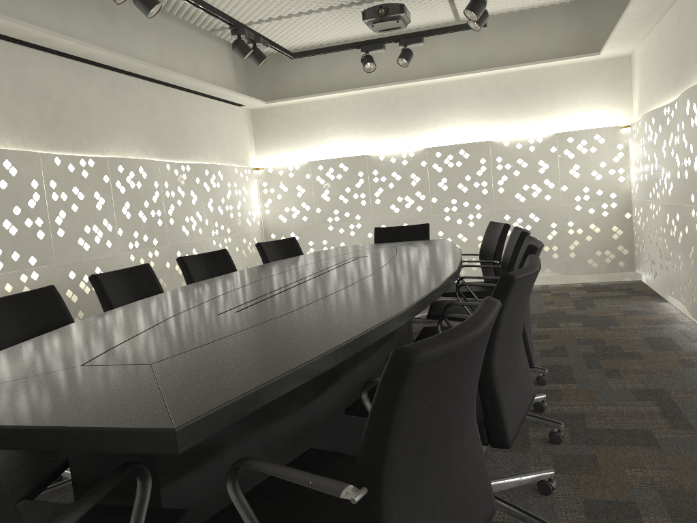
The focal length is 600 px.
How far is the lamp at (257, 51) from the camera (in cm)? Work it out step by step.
Endpoints: (263, 39), (256, 66)
Actual span ≈ 18.2 cm
Span in the image = √((263 - 256)² + (66 - 39)²) = 28 px
Depth = focal length × actual span / span in the image = 600 × 18.2 / 28 = 390.0 cm
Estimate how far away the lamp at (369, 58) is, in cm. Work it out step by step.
Endpoints: (371, 44), (371, 72)
Actual span ≈ 20.5 cm
Span in the image = 72 - 44 = 28 px
Depth = focal length × actual span / span in the image = 600 × 20.5 / 28 = 439.3 cm
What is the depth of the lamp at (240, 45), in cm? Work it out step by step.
Endpoints: (243, 27), (243, 60)
Actual span ≈ 20.4 cm
Span in the image = 60 - 27 = 33 px
Depth = focal length × actual span / span in the image = 600 × 20.4 / 33 = 370.9 cm
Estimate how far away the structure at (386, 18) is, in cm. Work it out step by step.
Endpoints: (362, 20), (410, 14)
Actual span ≈ 37.0 cm
Span in the image = √((410 - 362)² + (20 - 14)²) = 48 px
Depth = focal length × actual span / span in the image = 600 × 37.0 / 48 = 462.5 cm
